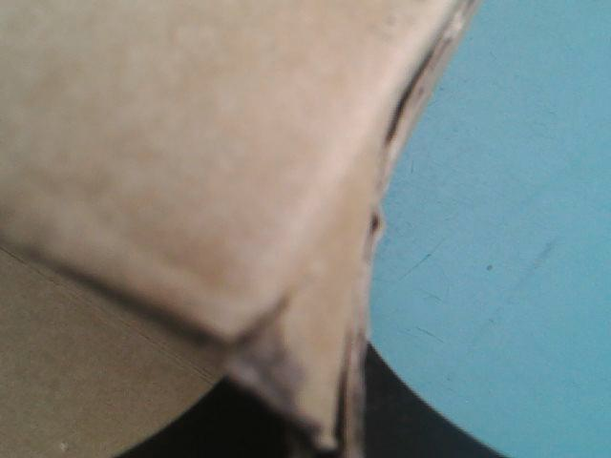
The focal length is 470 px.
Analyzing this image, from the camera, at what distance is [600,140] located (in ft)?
0.983

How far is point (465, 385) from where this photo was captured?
28.3 centimetres

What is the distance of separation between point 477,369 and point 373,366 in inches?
8.73

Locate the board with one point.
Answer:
(191, 144)

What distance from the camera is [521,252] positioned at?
0.291 m

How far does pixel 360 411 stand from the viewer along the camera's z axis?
0.243 feet

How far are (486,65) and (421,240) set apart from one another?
0.120 meters

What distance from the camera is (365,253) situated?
0.287 meters

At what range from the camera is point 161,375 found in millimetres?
265

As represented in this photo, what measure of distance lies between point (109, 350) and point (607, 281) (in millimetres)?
297

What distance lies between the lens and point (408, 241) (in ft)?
0.947

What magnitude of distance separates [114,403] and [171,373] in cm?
3.5

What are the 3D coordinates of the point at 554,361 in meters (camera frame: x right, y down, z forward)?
(0.149, 0.092, 0.285)

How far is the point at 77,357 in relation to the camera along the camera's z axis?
265 millimetres

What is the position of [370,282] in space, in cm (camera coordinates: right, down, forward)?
(4.0, 4.6, 28.6)
